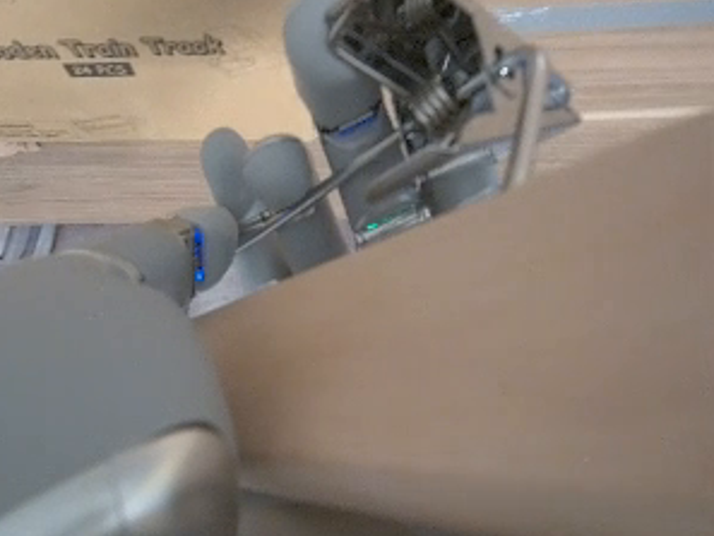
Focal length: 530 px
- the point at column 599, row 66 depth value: 14.3 inches
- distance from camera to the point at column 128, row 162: 17.8 inches
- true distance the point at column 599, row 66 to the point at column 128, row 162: 14.5 inches
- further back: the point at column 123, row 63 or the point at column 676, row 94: the point at column 676, row 94
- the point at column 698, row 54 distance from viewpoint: 14.2 inches
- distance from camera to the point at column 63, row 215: 21.6 inches
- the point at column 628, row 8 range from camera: 12.6 inches
